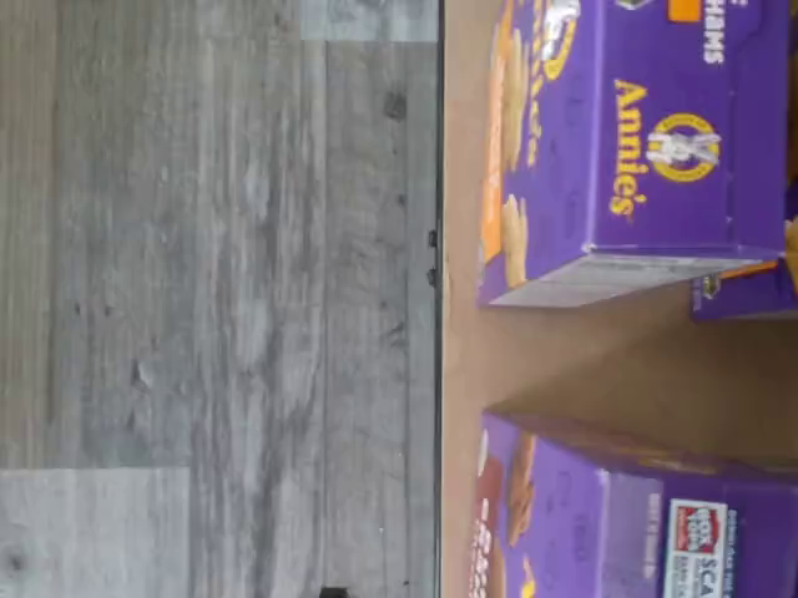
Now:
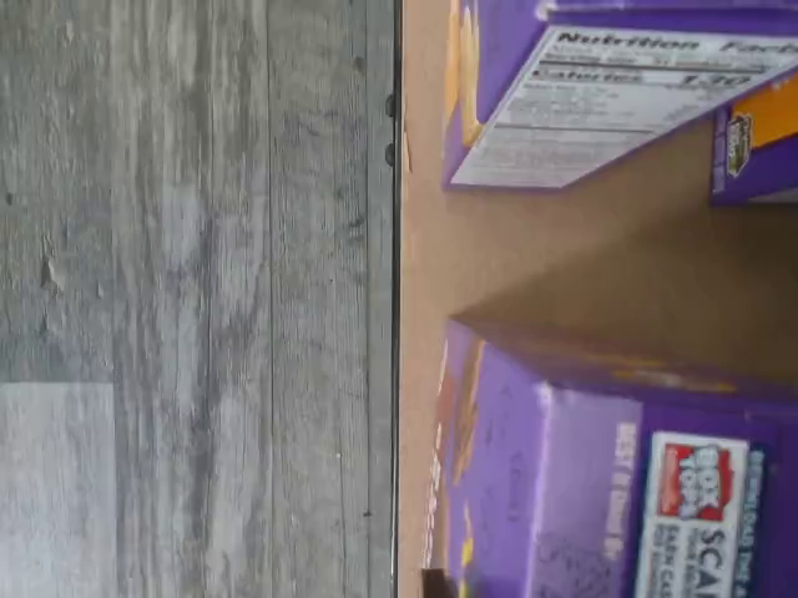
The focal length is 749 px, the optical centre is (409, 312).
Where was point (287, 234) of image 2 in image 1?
[340, 339]
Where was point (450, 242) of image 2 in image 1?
[483, 349]
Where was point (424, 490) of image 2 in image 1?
[468, 556]
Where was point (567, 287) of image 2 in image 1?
[579, 386]
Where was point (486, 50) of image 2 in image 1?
[536, 238]
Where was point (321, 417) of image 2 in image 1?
[366, 497]
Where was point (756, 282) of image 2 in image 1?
[732, 382]
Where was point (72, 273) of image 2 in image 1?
[159, 373]
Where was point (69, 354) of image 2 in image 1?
[153, 442]
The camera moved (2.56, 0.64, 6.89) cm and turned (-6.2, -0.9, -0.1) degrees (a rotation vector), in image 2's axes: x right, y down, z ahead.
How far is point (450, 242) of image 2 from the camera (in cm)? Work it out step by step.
Match in image 1: (483, 349)
Lens distortion: small
With the camera's turn undone = (483, 349) rotated by (6.2, 0.9, 0.1) degrees = (495, 268)
Parallax in x = 495 - 450 = 45 px
Pixels from centre = 495 - 409 = 86 px
Depth = (focal length × move right - pixels from centre × move ahead) / parallax = (749 × 2.56 - 86 × 6.89) / 45 = (1917.44 - 592.54) / 45 = 1324.9 / 45 = 29.4 cm
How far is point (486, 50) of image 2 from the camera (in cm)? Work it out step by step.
Match in image 1: (536, 238)
Lens distortion: small
With the camera's turn undone = (536, 238) rotated by (6.2, 0.9, 0.1) degrees = (551, 155)
Parallax in y = 155 - 50 = 105 px
Pixels from centre = 155 - 312 = -157 px
Depth = (focal length × move down - pixels from centre × move ahead) / parallax = (749 × 0.64 - (-157) × 6.89) / 105 = (479.36 - (-1081.73)) / 105 = 1561.09 / 105 = 14.9 cm
